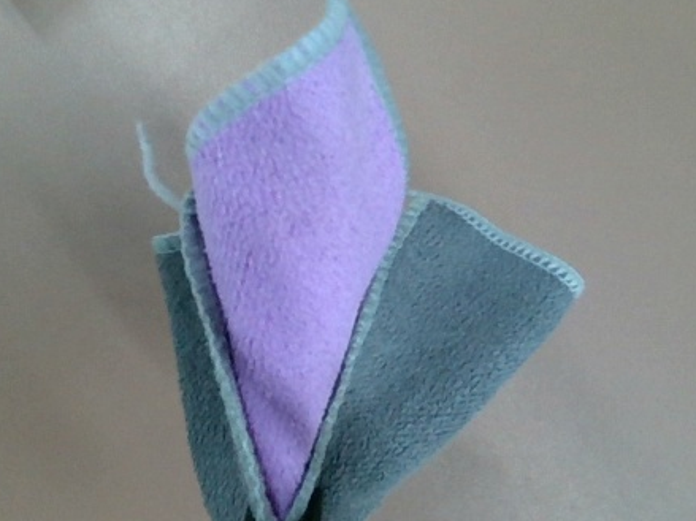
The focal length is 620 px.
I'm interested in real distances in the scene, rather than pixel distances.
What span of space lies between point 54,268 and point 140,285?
60mm

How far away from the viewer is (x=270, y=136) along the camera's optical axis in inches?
5.51

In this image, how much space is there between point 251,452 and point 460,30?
38.2 centimetres

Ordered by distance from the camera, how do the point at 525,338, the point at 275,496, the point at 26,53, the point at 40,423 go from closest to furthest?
the point at 275,496 → the point at 525,338 → the point at 40,423 → the point at 26,53

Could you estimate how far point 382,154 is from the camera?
6.39 inches

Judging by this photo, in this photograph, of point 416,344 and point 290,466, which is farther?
point 416,344

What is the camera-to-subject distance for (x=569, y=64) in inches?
17.51

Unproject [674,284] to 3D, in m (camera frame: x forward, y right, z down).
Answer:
(0.430, 0.227, 0.017)

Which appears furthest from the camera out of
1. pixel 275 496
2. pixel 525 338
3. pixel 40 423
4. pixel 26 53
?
pixel 26 53

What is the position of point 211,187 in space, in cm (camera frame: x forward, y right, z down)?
(13.9, -3.1, -1.6)

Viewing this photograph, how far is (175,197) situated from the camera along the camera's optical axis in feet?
1.357

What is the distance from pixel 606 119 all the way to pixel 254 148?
372 millimetres

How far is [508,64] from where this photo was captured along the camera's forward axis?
1.453 feet

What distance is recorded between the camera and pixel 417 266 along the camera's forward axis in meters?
0.179

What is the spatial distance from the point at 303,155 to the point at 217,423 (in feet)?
0.237

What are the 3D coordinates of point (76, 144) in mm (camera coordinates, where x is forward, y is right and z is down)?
(422, -188, -80)

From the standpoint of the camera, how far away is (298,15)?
0.439 metres

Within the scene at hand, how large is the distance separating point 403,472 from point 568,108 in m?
0.355

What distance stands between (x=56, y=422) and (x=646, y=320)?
1.339 feet

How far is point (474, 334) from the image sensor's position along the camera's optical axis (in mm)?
171

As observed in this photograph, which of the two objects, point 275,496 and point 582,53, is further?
point 582,53

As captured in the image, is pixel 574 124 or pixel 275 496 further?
pixel 574 124

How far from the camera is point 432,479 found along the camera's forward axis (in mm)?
407
